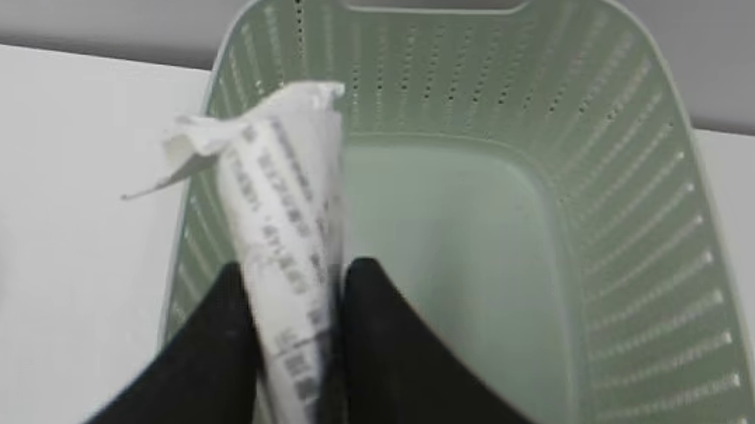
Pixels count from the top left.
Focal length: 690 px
**Question:** The distance from the gripper fingertips to the pale green basket at pixel 643,212 is what in centimetres? Leave out the unit.
**Answer:** 16.8

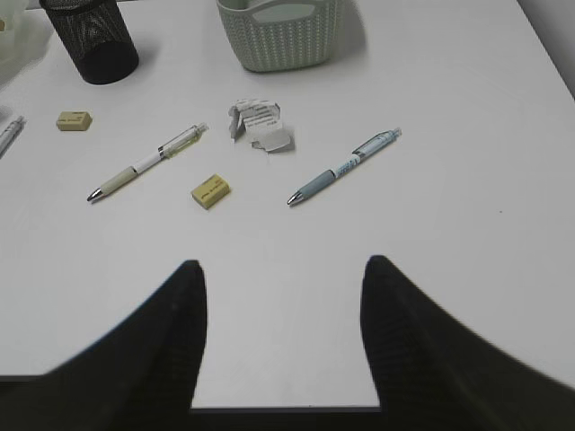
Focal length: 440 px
**Question:** The distance from the gripper fingertips to the paper at pixel 259,124 is what in centimetres? Leave out the unit.
**Answer:** 34.6

